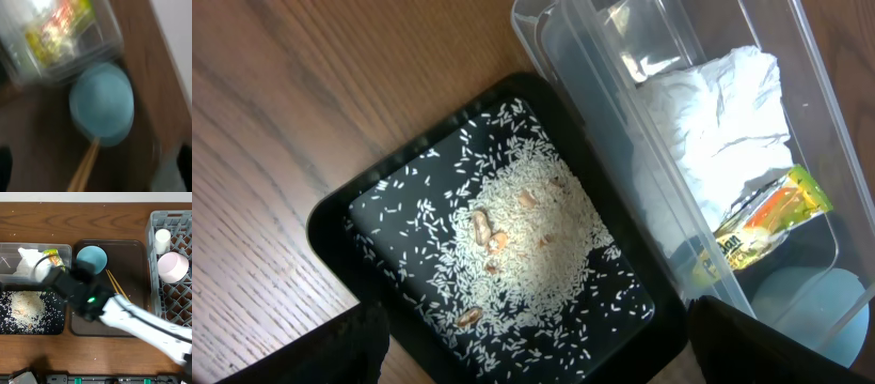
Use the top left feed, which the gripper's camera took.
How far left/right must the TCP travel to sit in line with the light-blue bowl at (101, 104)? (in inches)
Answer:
Roughly 0.6 in right.
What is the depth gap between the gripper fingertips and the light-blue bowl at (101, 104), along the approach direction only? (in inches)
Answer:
7.0 in or so.
